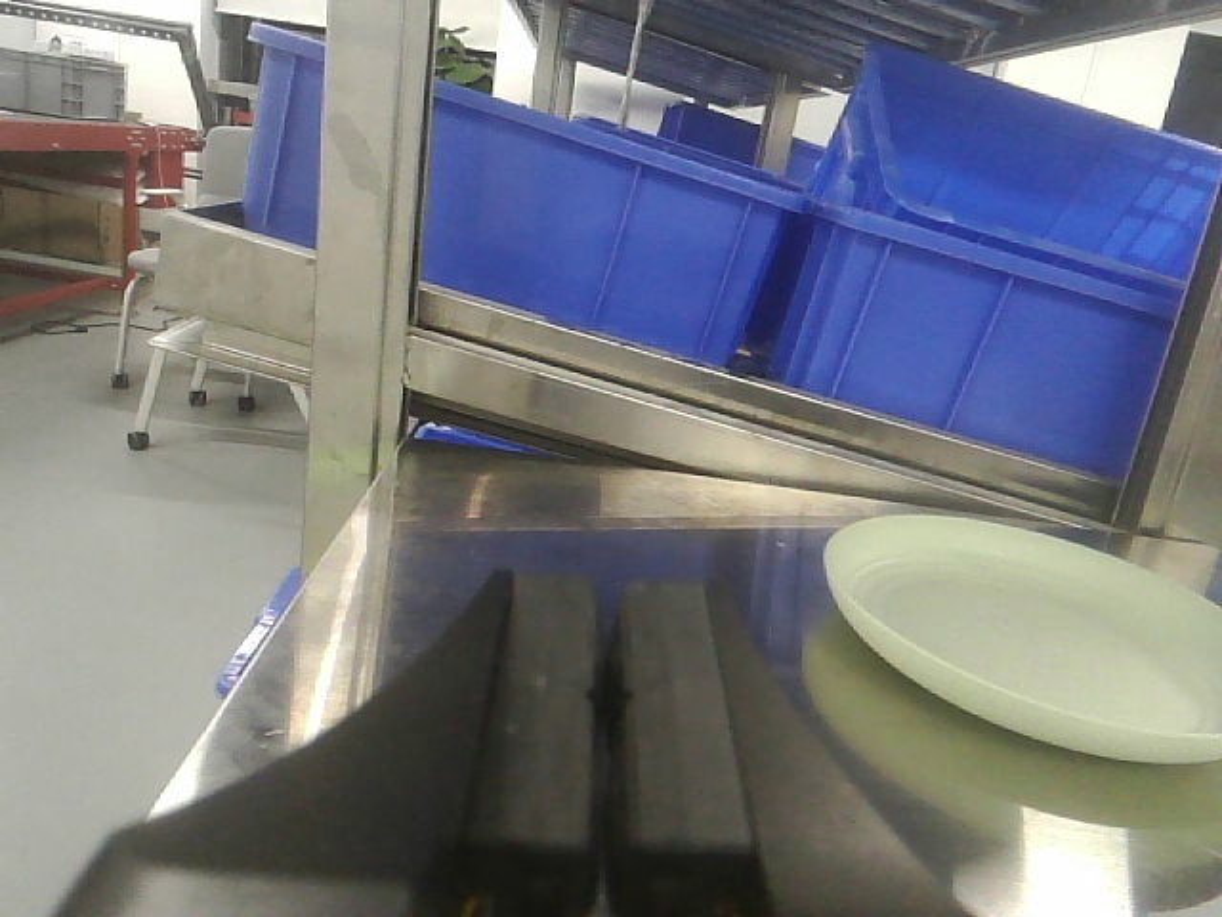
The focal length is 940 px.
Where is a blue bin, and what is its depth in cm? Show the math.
Position in the image: (936, 329)
Edge pixels: (948, 429), (998, 251)
Size in pixels = sqrt((998 - 948)^2 + (429 - 251)^2) = 185 px
Actual size ≈ 14.6 cm
Depth = focal length * actual size / size in pixels = 940 * 14.6 / 185 = 74.2 cm
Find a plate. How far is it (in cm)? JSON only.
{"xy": [1058, 640], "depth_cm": 49.3}
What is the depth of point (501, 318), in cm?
71.2
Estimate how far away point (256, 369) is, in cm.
70.4
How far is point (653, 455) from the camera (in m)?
0.689
